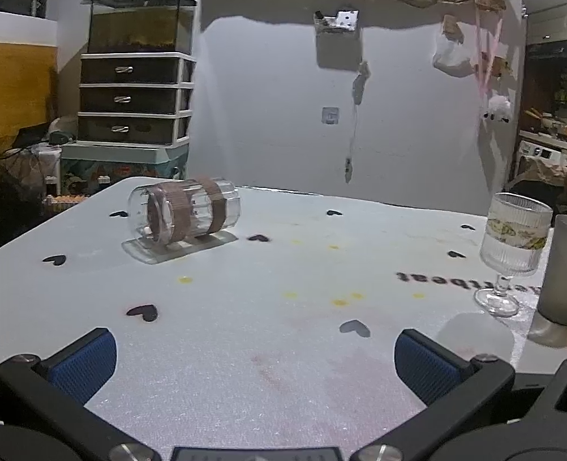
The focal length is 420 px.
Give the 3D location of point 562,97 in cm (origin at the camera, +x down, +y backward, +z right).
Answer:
(-110.3, -286.0, 235.6)

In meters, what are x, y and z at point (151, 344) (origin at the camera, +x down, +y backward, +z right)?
(0.087, -0.306, -0.100)

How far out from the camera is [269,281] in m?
0.436

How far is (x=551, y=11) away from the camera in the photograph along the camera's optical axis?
2.394m

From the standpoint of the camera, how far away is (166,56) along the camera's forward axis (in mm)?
1077

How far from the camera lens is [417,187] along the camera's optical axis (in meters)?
1.348

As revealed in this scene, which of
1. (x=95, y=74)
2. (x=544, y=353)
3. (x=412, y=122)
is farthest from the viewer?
(x=412, y=122)

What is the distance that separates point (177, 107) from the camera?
114.4 cm

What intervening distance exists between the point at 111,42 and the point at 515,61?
128.5cm

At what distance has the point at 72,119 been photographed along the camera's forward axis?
1.201 metres

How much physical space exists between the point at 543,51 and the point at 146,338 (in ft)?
11.341

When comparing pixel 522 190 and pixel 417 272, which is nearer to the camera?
pixel 417 272

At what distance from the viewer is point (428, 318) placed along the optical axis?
0.390 m

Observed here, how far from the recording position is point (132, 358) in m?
0.286

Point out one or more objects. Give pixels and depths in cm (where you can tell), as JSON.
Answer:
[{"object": "white table", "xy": [257, 331], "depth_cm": 34.2}, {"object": "clear glass cup", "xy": [184, 213]}]

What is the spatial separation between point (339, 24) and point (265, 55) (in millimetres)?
255

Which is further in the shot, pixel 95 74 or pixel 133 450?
pixel 95 74

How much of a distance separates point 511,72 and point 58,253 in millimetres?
1388
